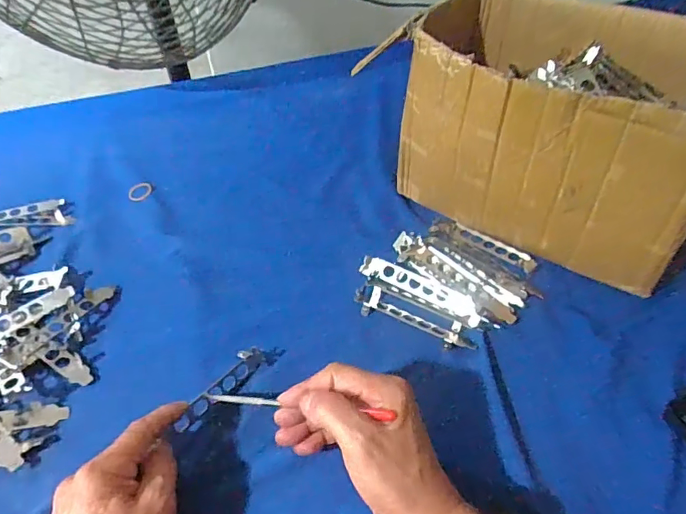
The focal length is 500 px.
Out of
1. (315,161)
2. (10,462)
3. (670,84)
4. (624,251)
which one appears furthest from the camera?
(315,161)

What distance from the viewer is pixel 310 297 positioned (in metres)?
0.50

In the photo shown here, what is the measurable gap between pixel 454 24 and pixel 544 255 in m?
0.29

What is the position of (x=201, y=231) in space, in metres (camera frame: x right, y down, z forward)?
(-0.164, -0.029, 0.573)

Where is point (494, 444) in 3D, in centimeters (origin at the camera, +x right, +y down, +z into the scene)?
(11.7, 14.5, 38.3)

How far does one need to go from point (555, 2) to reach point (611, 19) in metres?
0.06

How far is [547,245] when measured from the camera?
50.4cm

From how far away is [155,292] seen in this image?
20.30 inches

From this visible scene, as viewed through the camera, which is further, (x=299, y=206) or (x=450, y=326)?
(x=299, y=206)

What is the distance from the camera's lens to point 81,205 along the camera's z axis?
62.7 cm

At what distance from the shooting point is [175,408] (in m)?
0.37

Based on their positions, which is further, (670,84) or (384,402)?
(670,84)

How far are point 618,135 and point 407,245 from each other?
205mm

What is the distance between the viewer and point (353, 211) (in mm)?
574

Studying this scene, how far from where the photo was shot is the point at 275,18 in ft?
3.51

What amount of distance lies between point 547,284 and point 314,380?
282mm

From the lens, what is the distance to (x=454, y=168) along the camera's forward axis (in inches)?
19.79

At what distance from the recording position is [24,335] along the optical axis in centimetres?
46.9

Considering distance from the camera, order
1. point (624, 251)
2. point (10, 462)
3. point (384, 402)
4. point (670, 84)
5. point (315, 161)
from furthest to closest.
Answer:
point (315, 161) → point (670, 84) → point (624, 251) → point (10, 462) → point (384, 402)

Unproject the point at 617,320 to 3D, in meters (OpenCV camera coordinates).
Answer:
(0.270, 0.062, 0.487)

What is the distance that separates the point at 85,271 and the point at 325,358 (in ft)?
0.94

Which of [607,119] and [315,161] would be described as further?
[315,161]

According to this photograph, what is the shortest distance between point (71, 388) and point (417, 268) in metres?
0.34
